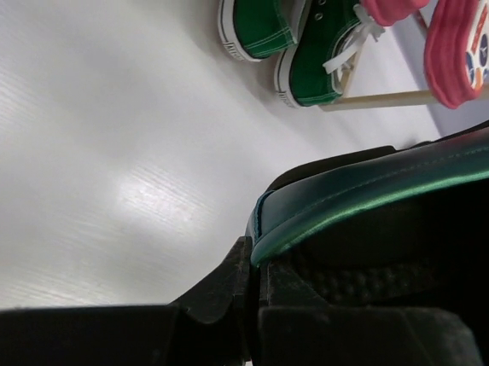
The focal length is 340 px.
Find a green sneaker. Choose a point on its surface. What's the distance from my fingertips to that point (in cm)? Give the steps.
Where the fingertips would meet: pixel (259, 246), depth ≈ 14.9 cm
Green sneaker: pixel (256, 31), depth ≈ 31.0 cm
Ahead = object depth - fingertip depth = 31.0 - 14.9 = 16.1 cm
Right of the fingertips ≈ -0.9 cm
Down from the fingertips ≈ -18.2 cm
Distance = sqrt(ahead^2 + right^2 + down^2) = sqrt(16.1^2 + (-0.9)^2 + (-18.2)^2) = 24.3 cm
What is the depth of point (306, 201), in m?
0.12
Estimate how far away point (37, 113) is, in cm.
26.7
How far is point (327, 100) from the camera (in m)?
0.36
